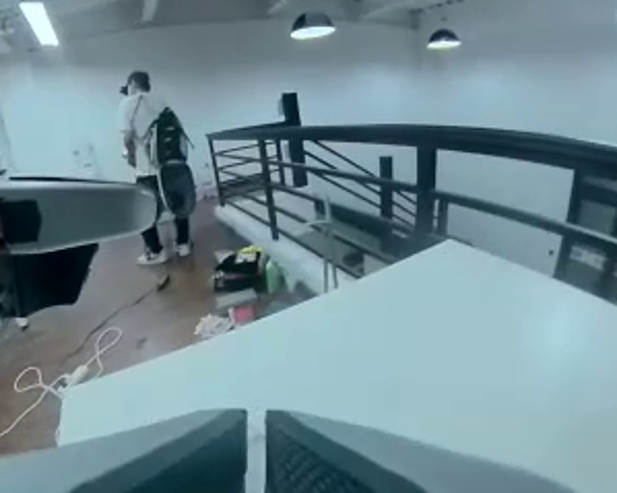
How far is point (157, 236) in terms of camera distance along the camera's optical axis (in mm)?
2600

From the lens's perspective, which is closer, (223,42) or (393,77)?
(223,42)

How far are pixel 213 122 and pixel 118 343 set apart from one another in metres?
3.648

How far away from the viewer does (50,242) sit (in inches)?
4.35

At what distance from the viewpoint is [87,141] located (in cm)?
342.5

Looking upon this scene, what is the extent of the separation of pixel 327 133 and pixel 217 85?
3444mm

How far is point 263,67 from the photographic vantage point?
4412mm

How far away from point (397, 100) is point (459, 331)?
6.562m

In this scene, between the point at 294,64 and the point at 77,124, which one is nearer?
the point at 77,124

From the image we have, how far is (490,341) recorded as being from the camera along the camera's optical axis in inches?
15.84

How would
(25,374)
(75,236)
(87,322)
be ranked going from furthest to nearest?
(87,322), (25,374), (75,236)

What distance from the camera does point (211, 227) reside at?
337.3 centimetres

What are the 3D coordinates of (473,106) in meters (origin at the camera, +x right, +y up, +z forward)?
(3.233, 2.670, 5.558)

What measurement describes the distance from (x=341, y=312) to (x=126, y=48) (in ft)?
15.313

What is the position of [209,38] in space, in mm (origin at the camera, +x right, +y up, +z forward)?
(-1331, 3035, 3871)

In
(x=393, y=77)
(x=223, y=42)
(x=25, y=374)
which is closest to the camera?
(x=25, y=374)

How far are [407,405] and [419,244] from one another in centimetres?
96.9

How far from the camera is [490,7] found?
14.775ft

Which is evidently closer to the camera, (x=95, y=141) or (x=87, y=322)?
(x=87, y=322)

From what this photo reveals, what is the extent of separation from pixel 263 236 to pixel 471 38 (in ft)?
18.671

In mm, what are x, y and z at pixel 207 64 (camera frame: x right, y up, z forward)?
(-1384, 2651, 3986)

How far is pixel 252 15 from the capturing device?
13.329 feet

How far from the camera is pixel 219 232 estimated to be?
10.664ft
